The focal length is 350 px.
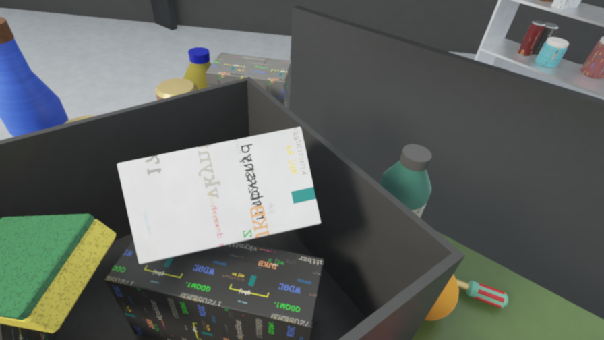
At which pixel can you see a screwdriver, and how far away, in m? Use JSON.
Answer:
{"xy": [484, 293], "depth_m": 0.397}

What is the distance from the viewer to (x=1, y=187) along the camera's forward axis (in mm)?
320

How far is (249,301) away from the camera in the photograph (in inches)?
10.99

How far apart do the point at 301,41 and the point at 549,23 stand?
121.7 centimetres

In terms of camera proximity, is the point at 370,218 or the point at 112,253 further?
the point at 112,253

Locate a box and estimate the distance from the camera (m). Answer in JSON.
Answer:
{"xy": [219, 293], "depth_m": 0.282}

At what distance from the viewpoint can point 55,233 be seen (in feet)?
0.792

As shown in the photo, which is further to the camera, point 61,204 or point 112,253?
point 112,253

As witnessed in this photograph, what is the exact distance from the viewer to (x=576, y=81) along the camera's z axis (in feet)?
4.381

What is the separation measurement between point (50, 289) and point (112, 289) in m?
0.082

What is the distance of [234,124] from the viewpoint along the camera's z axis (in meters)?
0.439

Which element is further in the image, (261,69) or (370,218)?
(261,69)

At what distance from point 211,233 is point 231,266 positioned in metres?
0.058

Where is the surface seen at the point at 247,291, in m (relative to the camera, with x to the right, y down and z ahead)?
(-0.044, 0.098, 0.285)

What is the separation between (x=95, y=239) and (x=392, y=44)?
647 millimetres

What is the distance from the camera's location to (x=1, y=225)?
0.277 meters

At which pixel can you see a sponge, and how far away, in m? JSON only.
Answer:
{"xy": [47, 266], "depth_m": 0.220}

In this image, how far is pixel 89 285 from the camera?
387mm

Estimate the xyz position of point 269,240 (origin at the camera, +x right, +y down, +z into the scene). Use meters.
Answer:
(-0.041, 0.089, 0.448)

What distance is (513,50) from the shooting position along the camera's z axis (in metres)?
1.535
